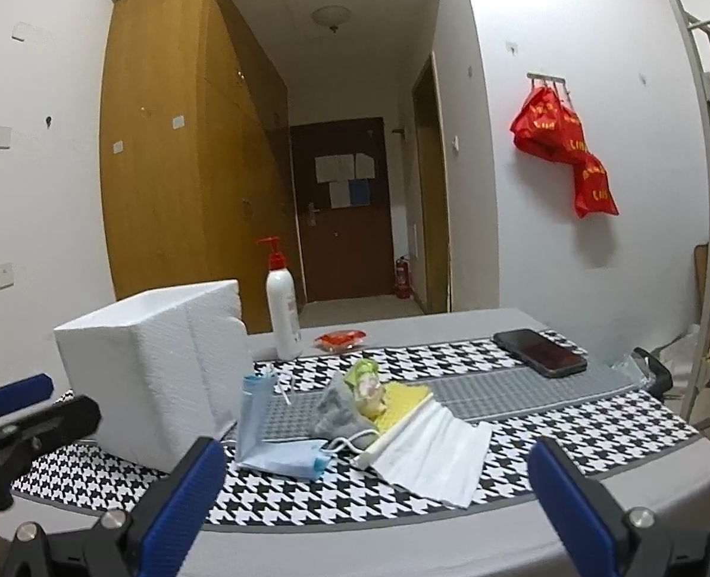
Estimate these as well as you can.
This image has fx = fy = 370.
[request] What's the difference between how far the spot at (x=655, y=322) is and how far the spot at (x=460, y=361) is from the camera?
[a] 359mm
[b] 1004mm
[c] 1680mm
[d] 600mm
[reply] b
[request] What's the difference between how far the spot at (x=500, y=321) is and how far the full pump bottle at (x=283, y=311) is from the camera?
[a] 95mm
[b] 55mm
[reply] a
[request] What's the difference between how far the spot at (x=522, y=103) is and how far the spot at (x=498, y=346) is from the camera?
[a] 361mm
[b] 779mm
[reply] b
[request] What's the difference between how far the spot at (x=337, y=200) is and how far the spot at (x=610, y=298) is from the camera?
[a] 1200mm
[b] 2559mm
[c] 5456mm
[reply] b
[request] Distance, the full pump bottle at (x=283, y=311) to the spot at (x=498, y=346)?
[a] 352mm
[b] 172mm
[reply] a
